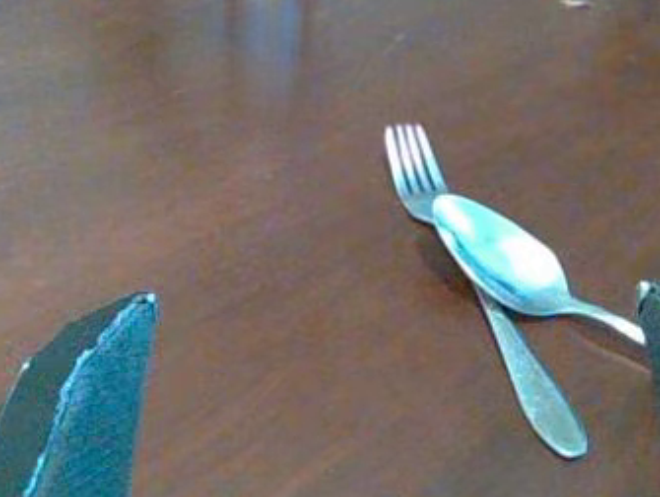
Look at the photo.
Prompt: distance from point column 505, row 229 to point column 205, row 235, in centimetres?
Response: 12.5

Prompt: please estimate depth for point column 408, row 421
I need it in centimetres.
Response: 27.4

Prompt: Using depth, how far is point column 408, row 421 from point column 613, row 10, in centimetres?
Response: 35.6

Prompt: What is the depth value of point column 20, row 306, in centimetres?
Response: 29.3

